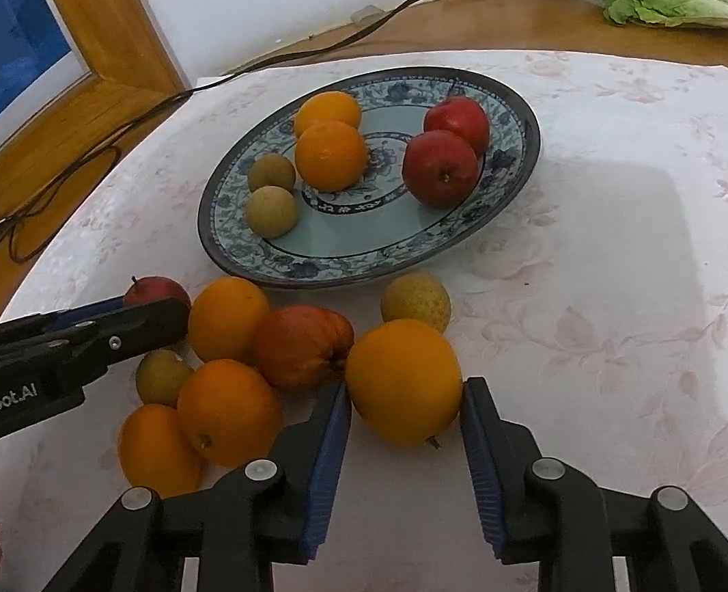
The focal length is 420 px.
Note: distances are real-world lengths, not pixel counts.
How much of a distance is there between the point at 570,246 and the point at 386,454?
0.339 feet

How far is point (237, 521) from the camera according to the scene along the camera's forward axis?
0.065 m

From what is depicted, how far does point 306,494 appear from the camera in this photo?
7.6cm

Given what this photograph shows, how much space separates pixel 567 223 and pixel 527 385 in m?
0.074

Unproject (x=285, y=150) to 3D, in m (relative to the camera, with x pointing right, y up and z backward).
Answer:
(-0.050, 0.089, -0.245)

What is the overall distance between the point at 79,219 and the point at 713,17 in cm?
60.4

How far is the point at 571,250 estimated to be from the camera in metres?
0.148

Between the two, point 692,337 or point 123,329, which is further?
point 123,329

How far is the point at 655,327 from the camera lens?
118 mm

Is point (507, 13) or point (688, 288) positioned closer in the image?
point (688, 288)

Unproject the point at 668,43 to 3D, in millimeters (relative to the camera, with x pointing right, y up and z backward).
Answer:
(252, 215, -238)

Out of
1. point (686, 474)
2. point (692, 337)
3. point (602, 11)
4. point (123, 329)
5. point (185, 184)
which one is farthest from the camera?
point (602, 11)

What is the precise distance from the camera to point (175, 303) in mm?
159

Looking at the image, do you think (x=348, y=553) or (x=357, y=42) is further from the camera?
(x=357, y=42)

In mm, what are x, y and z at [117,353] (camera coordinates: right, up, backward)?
(-91, -21, -134)

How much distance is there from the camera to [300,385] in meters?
0.128

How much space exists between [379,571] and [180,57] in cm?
53.5

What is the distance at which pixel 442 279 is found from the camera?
159mm

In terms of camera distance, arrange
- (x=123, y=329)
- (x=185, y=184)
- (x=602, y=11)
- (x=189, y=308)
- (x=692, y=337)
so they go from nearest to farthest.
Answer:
1. (x=692, y=337)
2. (x=123, y=329)
3. (x=189, y=308)
4. (x=185, y=184)
5. (x=602, y=11)

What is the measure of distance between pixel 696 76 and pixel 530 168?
193mm

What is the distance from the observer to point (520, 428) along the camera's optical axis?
0.092 meters

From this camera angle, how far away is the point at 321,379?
0.424ft

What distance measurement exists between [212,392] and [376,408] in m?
0.051
